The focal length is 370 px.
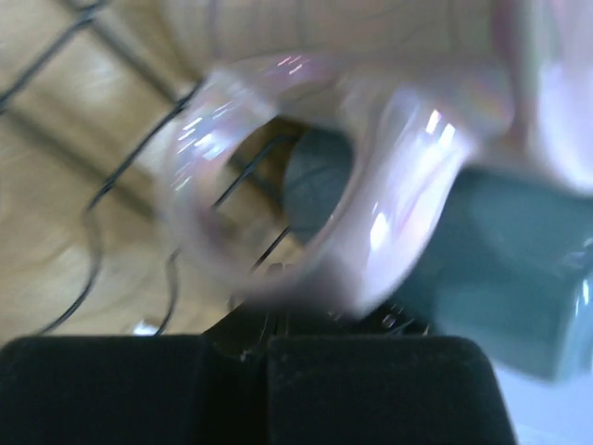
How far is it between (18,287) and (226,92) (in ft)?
0.358

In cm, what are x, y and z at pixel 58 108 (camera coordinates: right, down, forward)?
(-8.3, -4.0, 12.5)

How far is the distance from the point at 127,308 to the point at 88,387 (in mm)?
148

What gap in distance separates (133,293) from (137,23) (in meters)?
0.110

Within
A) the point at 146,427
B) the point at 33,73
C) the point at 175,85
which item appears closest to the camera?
the point at 146,427

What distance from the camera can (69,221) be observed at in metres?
0.139

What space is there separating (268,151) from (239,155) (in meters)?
0.015

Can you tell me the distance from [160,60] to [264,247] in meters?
0.099

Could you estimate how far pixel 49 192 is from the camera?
5.21 inches

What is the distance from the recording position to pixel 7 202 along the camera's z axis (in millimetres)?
127

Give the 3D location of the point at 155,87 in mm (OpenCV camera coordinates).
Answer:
(-55, -52, 137)

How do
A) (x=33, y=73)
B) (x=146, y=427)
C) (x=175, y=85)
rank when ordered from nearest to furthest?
(x=146, y=427)
(x=33, y=73)
(x=175, y=85)

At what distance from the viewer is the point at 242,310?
97 millimetres

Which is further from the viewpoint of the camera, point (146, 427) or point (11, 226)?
point (11, 226)

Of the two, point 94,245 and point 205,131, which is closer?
point 205,131

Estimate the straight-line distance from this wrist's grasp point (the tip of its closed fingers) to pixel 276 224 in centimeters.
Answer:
4.7

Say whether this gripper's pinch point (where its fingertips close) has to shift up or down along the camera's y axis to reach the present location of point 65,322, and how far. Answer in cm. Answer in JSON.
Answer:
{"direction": "down", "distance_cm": 2.2}

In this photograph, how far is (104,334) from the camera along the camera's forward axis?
16.4cm

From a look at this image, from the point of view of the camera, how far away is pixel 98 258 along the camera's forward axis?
5.92 inches

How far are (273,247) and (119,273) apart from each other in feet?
0.247

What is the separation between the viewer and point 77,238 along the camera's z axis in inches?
5.64

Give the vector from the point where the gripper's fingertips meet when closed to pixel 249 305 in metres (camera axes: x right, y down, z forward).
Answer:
(-0.008, 0.003, -0.048)

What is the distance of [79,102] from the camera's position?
0.417ft

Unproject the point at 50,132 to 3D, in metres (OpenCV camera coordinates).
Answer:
(-0.087, -0.032, 0.126)

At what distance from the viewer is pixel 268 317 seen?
90 mm

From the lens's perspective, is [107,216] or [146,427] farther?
[107,216]

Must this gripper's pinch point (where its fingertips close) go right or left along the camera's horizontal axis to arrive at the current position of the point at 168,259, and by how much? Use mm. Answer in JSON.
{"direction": "left", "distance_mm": 54}
